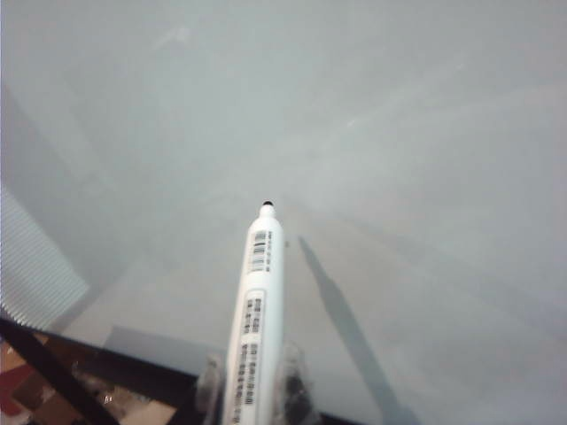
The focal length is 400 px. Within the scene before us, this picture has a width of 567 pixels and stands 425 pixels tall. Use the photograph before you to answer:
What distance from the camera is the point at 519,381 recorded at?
0.19 m

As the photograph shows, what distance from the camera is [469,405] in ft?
0.72

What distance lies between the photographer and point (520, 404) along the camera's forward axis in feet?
0.66

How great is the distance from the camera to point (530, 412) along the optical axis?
200 millimetres
